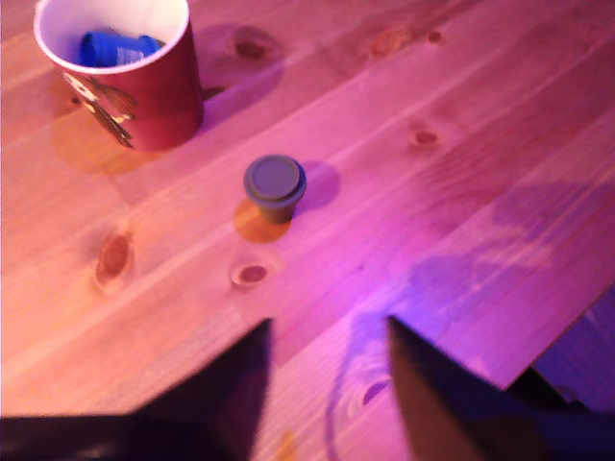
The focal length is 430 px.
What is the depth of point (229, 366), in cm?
9.6
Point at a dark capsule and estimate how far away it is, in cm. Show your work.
Pixel: (276, 187)
Opposite edges: (260, 210), (289, 156)
Size in the image = √((289 − 260)² + (210 − 156)²) = 61 px
True size ≈ 3.5 cm
Distance from the camera = focal length × true size / size in the image = 430 × 3.5 / 61 = 24.7 cm
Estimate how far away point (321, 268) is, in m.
0.269
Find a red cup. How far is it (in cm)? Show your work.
Pixel: (155, 96)
Opposite edges: (62, 75), (199, 75)
Size in the image = 199 − 62 = 137 px
True size ≈ 7.6 cm
Distance from the camera = focal length × true size / size in the image = 430 × 7.6 / 137 = 23.9 cm
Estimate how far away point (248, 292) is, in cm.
26.1
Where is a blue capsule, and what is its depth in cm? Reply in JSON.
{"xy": [118, 46], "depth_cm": 26.4}
